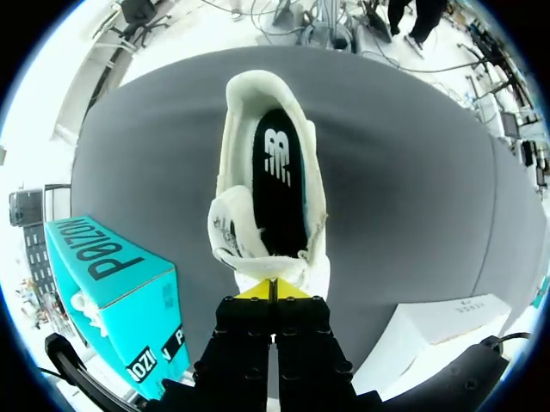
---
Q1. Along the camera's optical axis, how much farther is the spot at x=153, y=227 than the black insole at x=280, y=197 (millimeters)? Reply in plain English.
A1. 74 millimeters more distance.

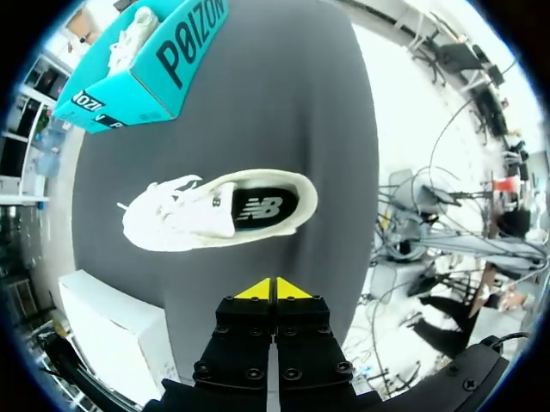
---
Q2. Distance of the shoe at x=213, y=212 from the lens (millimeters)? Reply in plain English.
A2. Roughly 172 millimeters from the viewpoint.

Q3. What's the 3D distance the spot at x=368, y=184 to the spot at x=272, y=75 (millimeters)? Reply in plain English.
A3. They're about 274 millimeters apart.

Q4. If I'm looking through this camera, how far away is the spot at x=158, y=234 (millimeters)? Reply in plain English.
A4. That's 190 millimeters.

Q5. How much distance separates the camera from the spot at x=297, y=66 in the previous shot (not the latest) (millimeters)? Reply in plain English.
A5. Around 208 millimeters.

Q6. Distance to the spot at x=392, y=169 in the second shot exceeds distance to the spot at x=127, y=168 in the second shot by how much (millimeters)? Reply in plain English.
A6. The spot at x=392, y=169 in the second shot is 804 millimeters farther back.

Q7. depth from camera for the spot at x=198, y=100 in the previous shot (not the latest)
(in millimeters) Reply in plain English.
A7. 234 millimeters.

